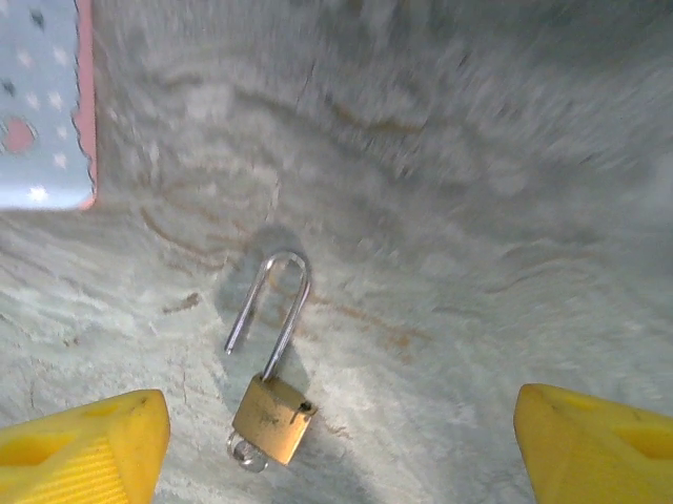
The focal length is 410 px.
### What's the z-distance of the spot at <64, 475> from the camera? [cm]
roughly 6.1 centimeters

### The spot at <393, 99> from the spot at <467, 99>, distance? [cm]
roughly 2.6 centimeters

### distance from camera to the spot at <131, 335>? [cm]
roughly 20.5 centimeters

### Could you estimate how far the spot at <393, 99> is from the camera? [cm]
roughly 15.0 centimeters

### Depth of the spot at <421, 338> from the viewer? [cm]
roughly 15.4 centimeters

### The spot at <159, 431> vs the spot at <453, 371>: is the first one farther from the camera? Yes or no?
no

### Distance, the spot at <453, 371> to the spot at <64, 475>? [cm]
roughly 12.3 centimeters

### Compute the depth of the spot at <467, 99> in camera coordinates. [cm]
roughly 14.1 centimeters

